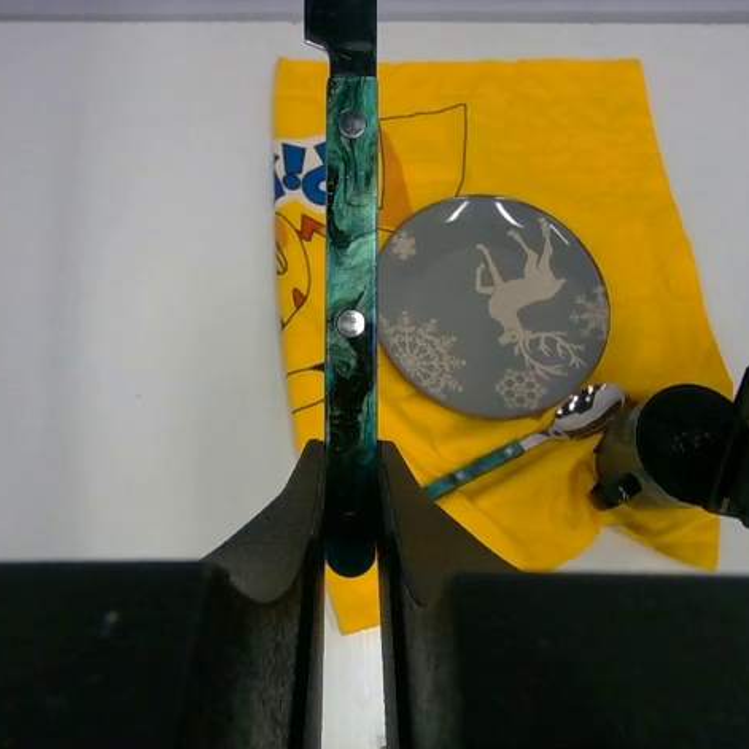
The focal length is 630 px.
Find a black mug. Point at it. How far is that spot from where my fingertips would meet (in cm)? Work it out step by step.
Where the fingertips would meet: pixel (351, 461), depth ≈ 14.9 cm
Black mug: pixel (662, 446), depth ≈ 44.1 cm
Ahead = object depth − fingertip depth = 44.1 − 14.9 = 29.2 cm
Right of the fingertips ≈ 21.4 cm
Down from the fingertips ≈ 2.5 cm
Straight-line distance = √(ahead² + right² + down²) = √(29.2² + 21.4² + 2.5²) = 36.3 cm
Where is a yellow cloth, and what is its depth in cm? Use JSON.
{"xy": [552, 135], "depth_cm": 61.8}
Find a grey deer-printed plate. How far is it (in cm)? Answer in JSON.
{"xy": [493, 294], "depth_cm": 55.9}
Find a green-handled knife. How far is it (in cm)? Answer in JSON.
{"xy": [341, 27], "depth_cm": 14.4}
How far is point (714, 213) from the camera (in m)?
0.60
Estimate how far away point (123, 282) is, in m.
0.55
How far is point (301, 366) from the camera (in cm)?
53.0
